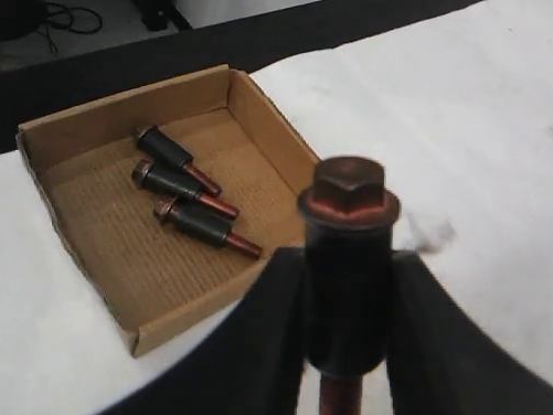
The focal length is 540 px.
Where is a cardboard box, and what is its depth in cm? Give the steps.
Pixel: (160, 280)
Edge pixels: (66, 249), (284, 119)
Apparent span = sqrt((284 - 66)^2 + (249 - 119)^2) = 254 px
Physical span: about 15.1 cm
Distance = focal length * physical span / apparent span = 540 * 15.1 / 254 = 32.1 cm
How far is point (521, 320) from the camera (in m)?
0.37
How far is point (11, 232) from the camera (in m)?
0.29
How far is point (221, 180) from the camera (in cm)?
35.5
